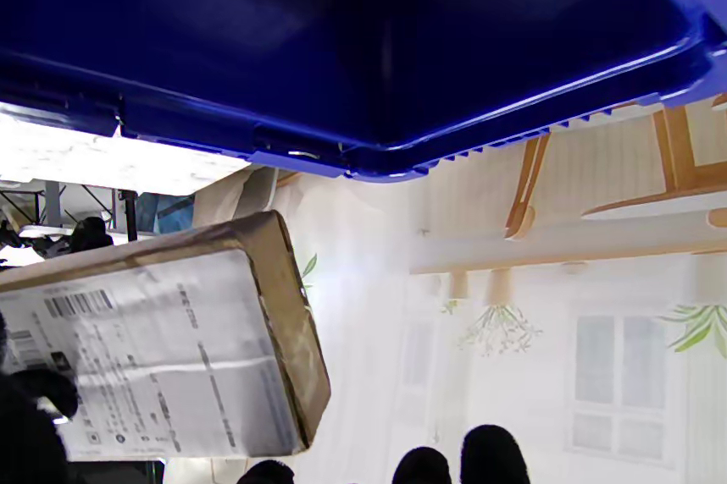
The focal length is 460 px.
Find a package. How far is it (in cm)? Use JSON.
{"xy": [167, 316], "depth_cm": 16.4}
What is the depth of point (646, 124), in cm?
52.2
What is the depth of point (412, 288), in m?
0.689
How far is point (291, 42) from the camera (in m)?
0.253
